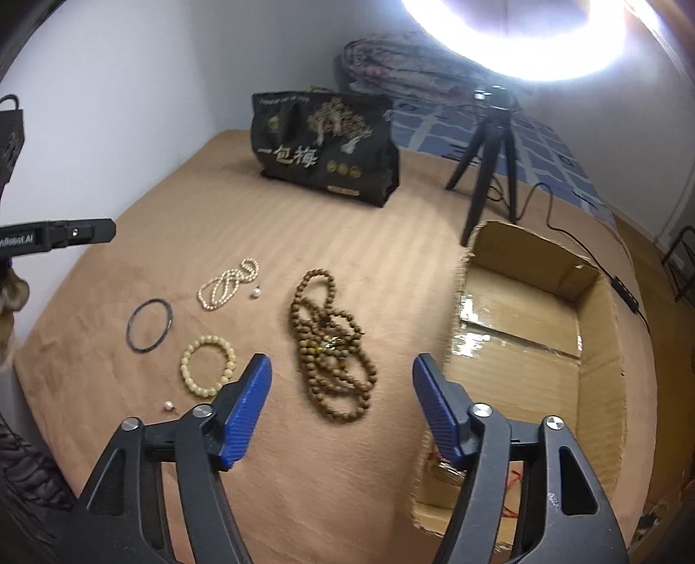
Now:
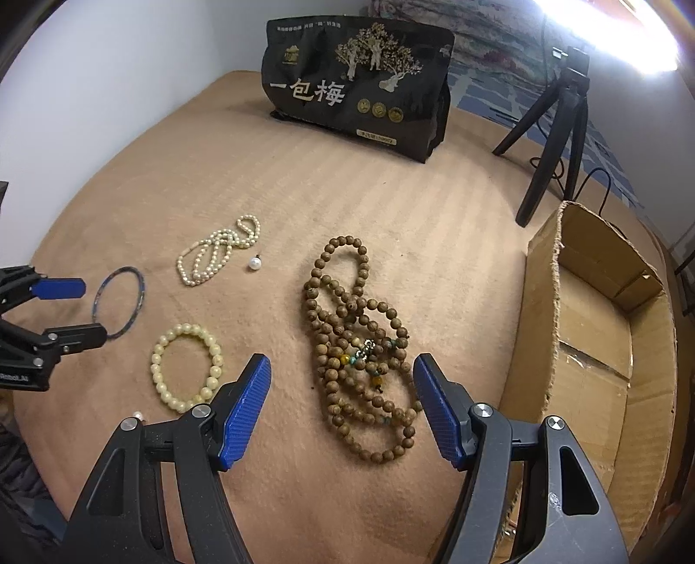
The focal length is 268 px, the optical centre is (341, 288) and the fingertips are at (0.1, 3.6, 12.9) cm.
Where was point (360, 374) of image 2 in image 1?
[330, 359]
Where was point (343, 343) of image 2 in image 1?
[318, 339]
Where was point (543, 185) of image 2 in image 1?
[479, 210]
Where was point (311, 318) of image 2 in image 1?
[295, 324]
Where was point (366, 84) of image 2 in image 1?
[332, 148]
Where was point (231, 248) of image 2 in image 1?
[238, 282]
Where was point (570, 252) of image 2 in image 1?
[500, 260]
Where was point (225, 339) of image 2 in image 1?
[237, 343]
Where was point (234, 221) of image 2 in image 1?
[239, 263]
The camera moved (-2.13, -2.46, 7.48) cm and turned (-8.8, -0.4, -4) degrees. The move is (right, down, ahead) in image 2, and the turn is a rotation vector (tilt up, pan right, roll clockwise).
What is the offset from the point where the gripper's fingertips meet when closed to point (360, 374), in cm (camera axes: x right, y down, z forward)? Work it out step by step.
In image 1: (330, 359)
Lens distortion: small
With the camera's turn undone = (330, 359) rotated by (8.8, 0.4, 4) degrees = (329, 316)
Disparity in y = 316 - 374 = -58 px
Pixels from centre = 316 - 288 = 28 px
Depth = (focal length * move down - pixels from centre * move ahead) / disparity = (268 * (-2.46) - 28 * 7.48) / (-58) = (-659.28 - 209.44) / (-58) = -868.72 / (-58) = 15.0 cm
Right of the camera ≈ 1.1 cm
Down from the camera ≈ 5.0 cm
From the fingertips = (right, down, depth) - fingertips = (1.1, 5.0, 15.0) - (0.1, 3.6, 12.9) = (1.0, 1.4, 2.1) cm
If I closed now, would that point be between the fingertips? no
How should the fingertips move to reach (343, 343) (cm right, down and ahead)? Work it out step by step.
In image 1: (318, 339)
Lens distortion: small
With the camera's turn undone = (318, 339) rotated by (8.8, 0.4, 4) degrees = (318, 296)
Disparity in y = 296 - 343 = -47 px
Pixels from centre = 296 - 288 = 8 px
Depth = (focal length * move down - pixels from centre * move ahead) / disparity = (268 * (-2.46) - 8 * 7.48) / (-47) = (-659.28 - 59.84) / (-47) = -719.12 / (-47) = 15.3 cm
Right of the camera = (x - centre x) * depth / focal length = (343 - 341) * 15.3 / 268 = 0.1 cm
Down from the camera = (y - centre y) * depth / focal length = (343 - 288) * 15.3 / 268 = 3.1 cm
From the fingertips = (right, down, depth) - fingertips = (0.1, 3.1, 15.3) - (0.1, 3.6, 12.9) = (0.0, -0.5, 2.4) cm
If I closed now, would that point be between the fingertips? no
